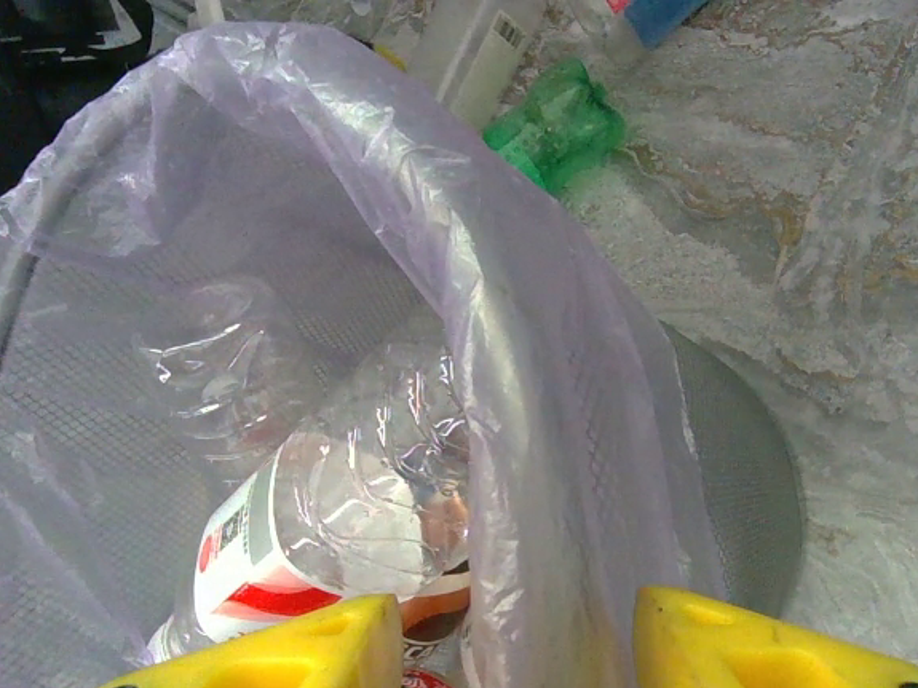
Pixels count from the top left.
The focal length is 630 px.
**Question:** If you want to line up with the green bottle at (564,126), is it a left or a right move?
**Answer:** right

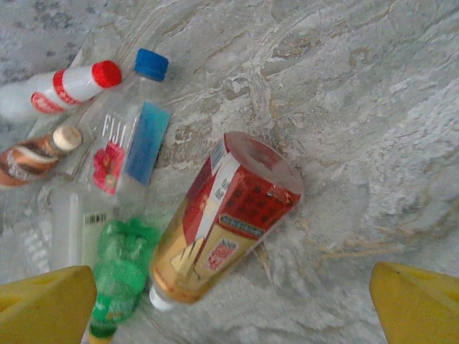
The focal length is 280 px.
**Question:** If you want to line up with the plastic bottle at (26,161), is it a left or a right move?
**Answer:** left

